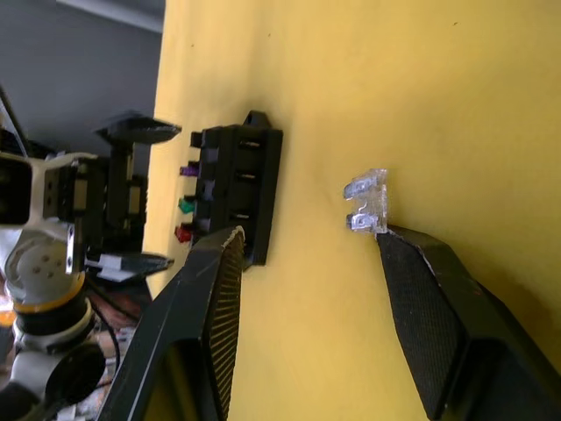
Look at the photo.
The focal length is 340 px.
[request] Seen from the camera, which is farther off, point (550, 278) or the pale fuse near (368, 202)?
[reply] The pale fuse near (368, 202).
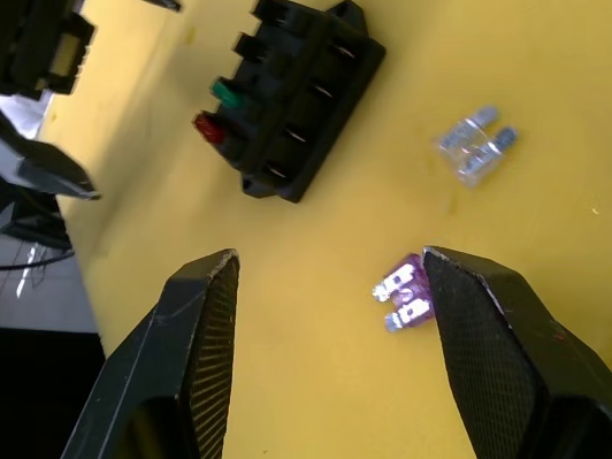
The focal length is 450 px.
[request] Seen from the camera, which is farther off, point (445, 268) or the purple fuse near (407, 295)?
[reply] The purple fuse near (407, 295).
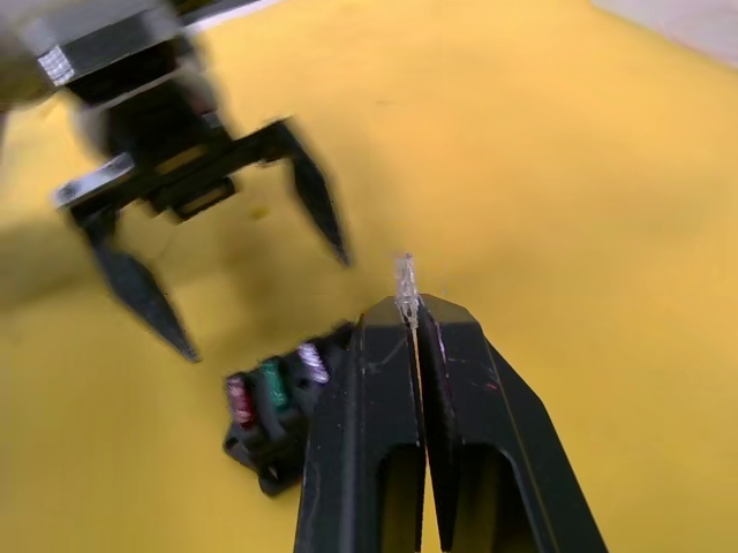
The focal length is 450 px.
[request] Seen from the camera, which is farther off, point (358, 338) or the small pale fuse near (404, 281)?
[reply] The small pale fuse near (404, 281).
